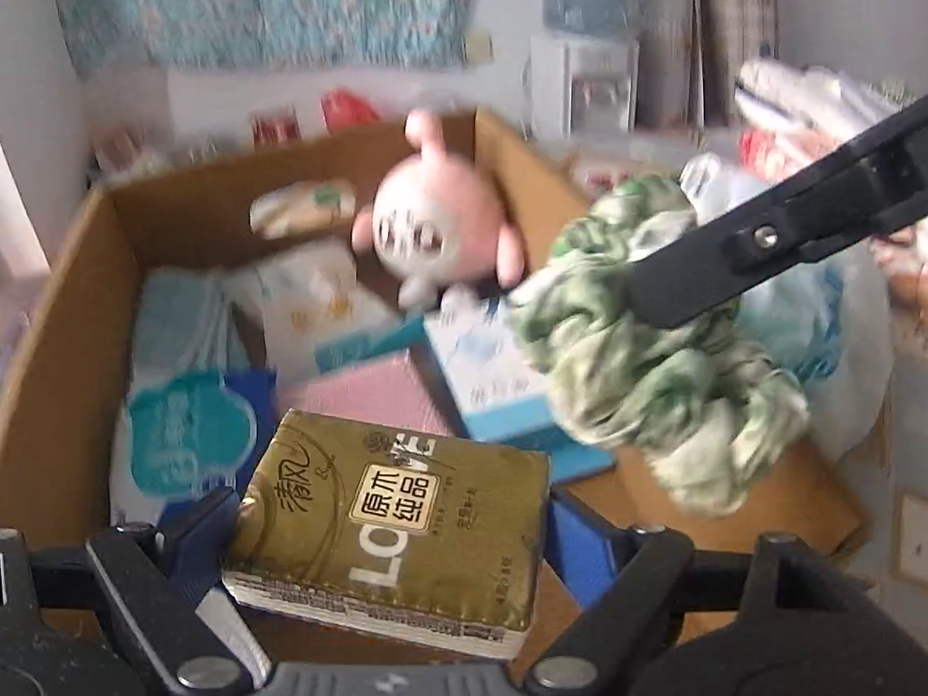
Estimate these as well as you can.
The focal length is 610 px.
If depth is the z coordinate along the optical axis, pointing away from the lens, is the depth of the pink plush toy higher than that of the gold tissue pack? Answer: yes
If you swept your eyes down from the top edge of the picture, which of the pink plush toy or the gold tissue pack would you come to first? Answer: the pink plush toy
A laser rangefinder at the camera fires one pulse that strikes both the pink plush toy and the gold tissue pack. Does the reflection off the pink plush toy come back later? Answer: yes
